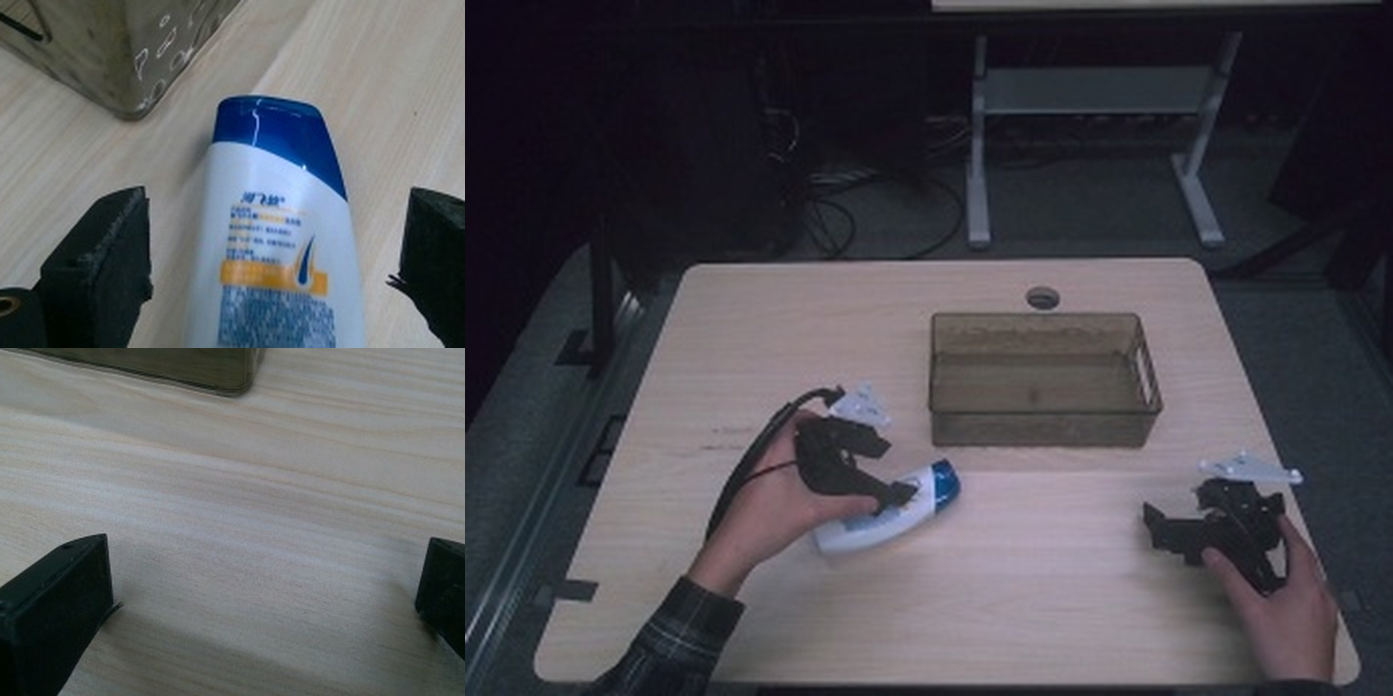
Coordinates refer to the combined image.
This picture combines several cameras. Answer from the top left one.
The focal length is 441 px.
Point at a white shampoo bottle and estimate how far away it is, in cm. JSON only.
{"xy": [275, 288], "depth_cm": 13.8}
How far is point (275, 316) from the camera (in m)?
0.14
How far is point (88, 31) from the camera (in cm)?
14.4
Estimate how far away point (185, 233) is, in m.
0.18
